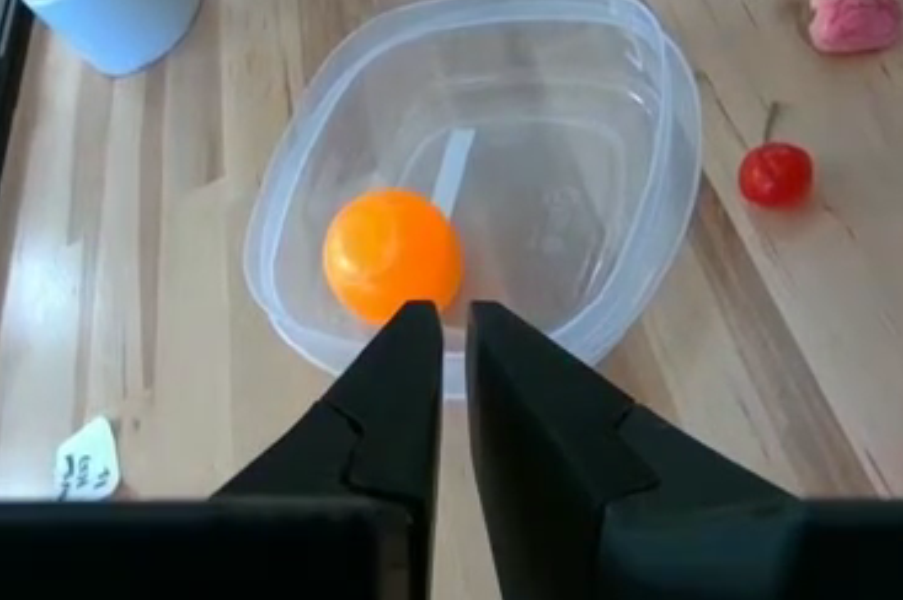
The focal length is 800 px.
Is my end effector aligned on the orange fruit inside 1 in?
A) Yes B) No
B) No
In the wrist camera image, what side-to-side and up-down translation aligns the tool tip with the tupperware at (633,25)?
A) right: 3.7 in; up: 0.4 in B) left: 3.7 in; up: 0.4 in
A) right: 3.7 in; up: 0.4 in
what's the forward distance to the tupperware from the fingertips along the gripper's axis
A) 21.0 in B) 10.3 in
B) 10.3 in
how far forward must the claw go to be level with the orange fruit
A) 14.6 in B) 6.9 in
B) 6.9 in
